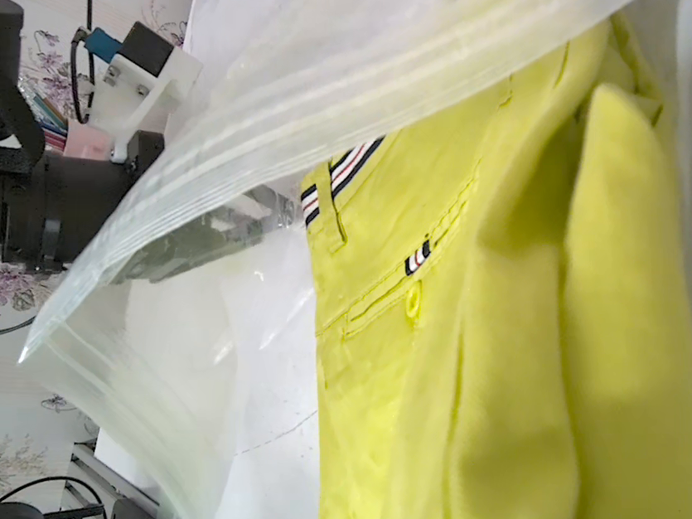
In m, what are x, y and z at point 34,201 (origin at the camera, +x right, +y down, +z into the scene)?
(-0.160, -0.030, 0.328)

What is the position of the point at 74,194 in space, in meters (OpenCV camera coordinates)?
(-0.145, -0.034, 0.337)

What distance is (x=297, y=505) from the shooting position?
1.195 feet

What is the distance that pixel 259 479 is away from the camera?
407 mm

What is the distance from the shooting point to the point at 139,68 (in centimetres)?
40.0

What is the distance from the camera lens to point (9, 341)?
74.7 cm

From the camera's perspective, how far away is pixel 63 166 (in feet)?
1.115

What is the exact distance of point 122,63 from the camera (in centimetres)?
39.5

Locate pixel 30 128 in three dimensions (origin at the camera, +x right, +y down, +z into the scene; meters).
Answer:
(-0.158, -0.064, 0.318)

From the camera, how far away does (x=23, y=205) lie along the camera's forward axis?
325 mm

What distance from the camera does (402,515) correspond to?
0.087 metres

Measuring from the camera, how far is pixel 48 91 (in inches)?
30.66
